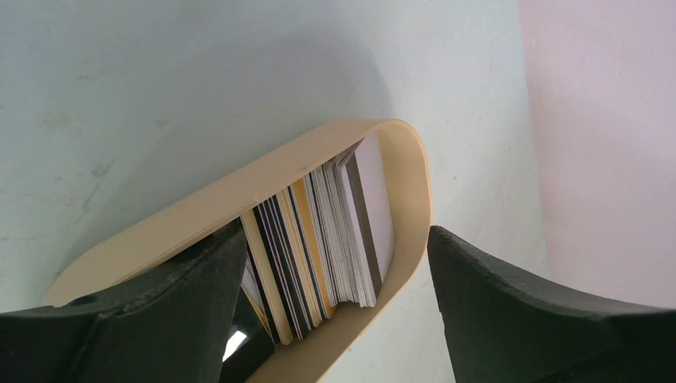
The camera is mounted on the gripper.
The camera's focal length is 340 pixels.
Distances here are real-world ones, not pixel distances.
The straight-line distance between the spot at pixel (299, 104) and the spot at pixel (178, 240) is 9.7 cm.
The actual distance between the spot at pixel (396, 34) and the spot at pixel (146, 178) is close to 17.4 cm.
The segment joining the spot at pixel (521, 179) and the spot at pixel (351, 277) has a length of 37.1 cm.
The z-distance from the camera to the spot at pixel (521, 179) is 45.6 cm.
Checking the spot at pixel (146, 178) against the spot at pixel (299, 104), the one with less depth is the spot at pixel (146, 178).
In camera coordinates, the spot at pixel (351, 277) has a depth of 17.7 cm.
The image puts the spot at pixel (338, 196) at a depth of 15.6 cm.
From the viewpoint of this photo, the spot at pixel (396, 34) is 22.2 cm away.
